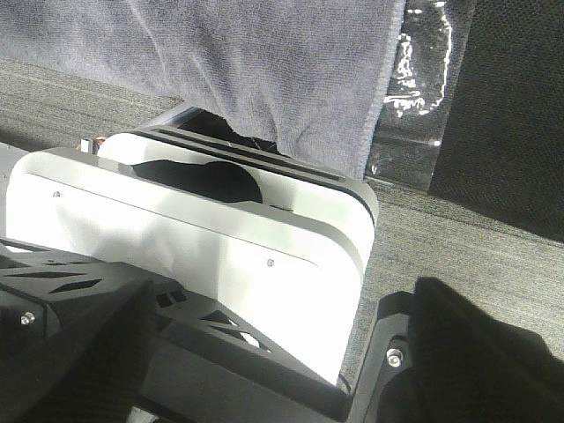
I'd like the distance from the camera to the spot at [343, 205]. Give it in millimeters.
560 millimeters
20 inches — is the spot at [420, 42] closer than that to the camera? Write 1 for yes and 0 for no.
1
